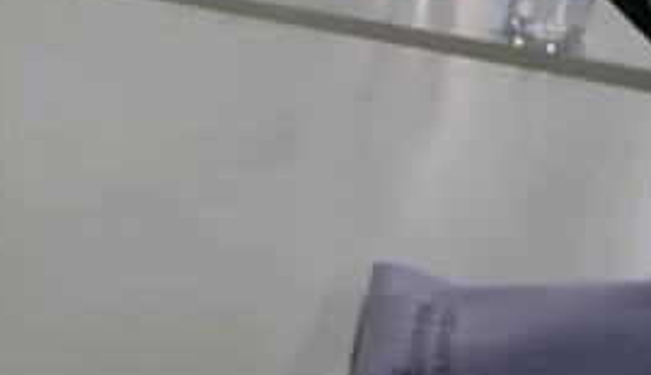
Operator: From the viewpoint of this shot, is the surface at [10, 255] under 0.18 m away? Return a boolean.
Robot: false
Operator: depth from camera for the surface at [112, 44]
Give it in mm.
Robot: The camera is 514 mm from the surface at [112, 44].
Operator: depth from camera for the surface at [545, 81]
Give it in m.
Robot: I'd estimate 0.58 m.
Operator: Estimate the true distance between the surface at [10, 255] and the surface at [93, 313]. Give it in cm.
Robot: Best guess: 5 cm.
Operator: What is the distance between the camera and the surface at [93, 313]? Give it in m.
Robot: About 0.27 m from the camera.
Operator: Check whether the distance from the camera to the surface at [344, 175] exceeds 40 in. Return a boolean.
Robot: false
